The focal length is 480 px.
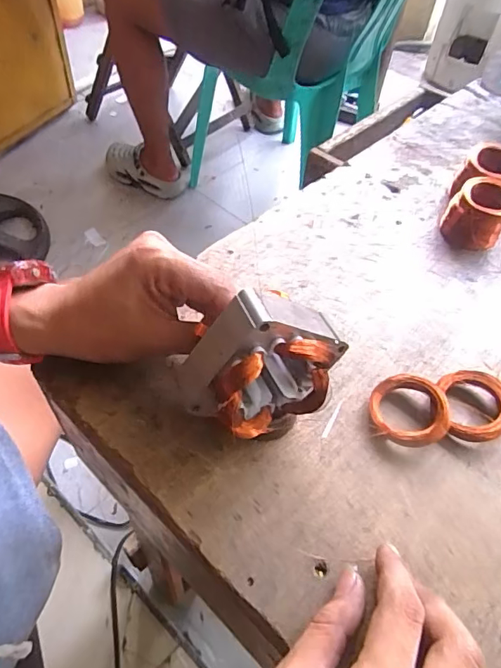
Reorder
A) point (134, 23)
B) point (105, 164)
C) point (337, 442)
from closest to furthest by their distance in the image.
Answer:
point (337, 442) < point (134, 23) < point (105, 164)

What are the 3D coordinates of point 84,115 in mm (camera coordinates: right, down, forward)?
(-622, -818, 1833)

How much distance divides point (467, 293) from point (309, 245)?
5.39 inches

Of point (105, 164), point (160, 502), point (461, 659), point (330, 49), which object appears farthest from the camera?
point (105, 164)

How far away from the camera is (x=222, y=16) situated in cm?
107.1

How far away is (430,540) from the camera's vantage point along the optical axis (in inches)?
10.99

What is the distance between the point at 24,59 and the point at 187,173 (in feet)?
1.915

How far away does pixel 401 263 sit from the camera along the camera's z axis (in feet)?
1.380

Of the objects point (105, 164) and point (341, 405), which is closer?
point (341, 405)

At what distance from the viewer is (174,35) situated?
3.851ft

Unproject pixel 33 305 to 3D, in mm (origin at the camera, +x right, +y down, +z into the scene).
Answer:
(-137, -18, 304)

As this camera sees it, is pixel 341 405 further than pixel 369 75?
No

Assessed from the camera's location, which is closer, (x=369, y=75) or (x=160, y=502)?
(x=160, y=502)

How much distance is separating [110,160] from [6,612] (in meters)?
1.434

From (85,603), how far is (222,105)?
181.6 cm

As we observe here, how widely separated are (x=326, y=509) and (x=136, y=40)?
1.387 metres

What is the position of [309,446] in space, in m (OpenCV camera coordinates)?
(0.038, 0.073, 0.309)

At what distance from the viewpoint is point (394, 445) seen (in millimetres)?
313

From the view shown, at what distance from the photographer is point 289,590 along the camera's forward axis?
0.256 metres

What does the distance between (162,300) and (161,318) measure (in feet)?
0.039

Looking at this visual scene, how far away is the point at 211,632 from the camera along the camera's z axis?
0.799 metres

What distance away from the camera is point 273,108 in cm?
177.9

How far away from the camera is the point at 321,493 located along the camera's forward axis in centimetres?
29.1
